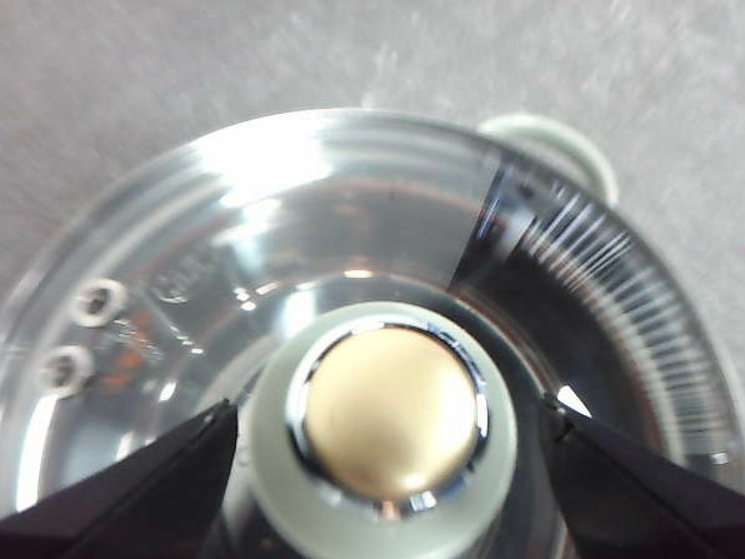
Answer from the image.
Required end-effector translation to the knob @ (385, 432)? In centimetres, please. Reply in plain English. Using the gripper's own axes, the move from the fingertips to the knob @ (385, 432) is 0.0 centimeters left, 0.2 centimeters down and 0.4 centimeters back.
